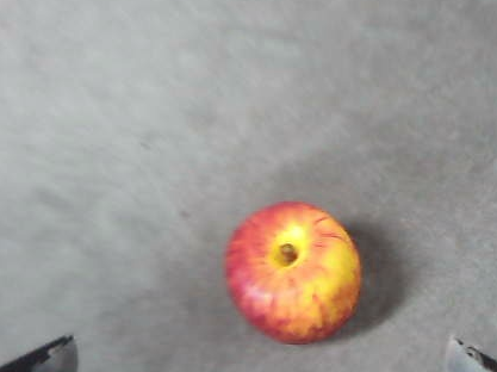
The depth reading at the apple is 25.7 centimetres.
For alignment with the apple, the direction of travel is right.
